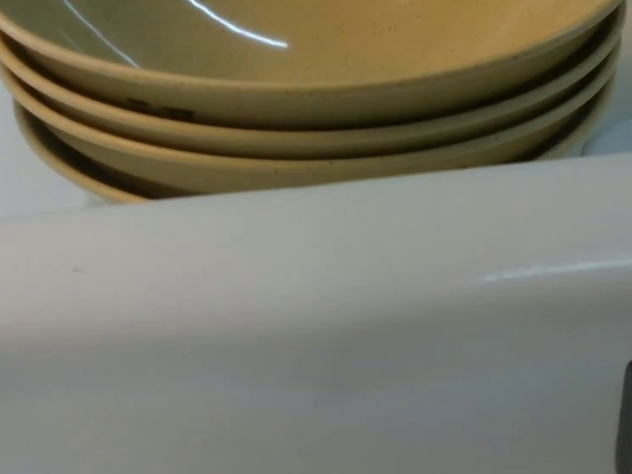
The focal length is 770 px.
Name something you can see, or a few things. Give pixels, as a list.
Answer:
- white tub [361, 287]

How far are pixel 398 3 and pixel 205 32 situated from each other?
90mm

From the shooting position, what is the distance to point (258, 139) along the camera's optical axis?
207mm

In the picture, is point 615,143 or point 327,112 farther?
point 615,143

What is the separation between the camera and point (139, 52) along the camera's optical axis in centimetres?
31.9

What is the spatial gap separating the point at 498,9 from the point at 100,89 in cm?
18.3

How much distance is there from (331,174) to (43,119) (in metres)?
0.086

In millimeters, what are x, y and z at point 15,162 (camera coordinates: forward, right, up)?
(394, -145, 36)

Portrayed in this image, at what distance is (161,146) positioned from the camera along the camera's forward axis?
214 mm

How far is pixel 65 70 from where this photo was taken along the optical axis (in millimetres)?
217

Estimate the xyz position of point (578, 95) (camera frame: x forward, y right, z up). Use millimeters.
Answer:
(237, 83, 45)

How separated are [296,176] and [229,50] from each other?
158mm

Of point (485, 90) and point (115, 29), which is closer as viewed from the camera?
point (485, 90)

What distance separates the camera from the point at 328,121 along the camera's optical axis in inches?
8.10

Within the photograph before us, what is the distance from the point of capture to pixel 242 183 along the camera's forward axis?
0.213 metres

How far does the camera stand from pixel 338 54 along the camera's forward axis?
1.176 ft

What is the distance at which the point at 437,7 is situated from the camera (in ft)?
1.143

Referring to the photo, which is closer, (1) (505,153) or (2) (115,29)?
(1) (505,153)
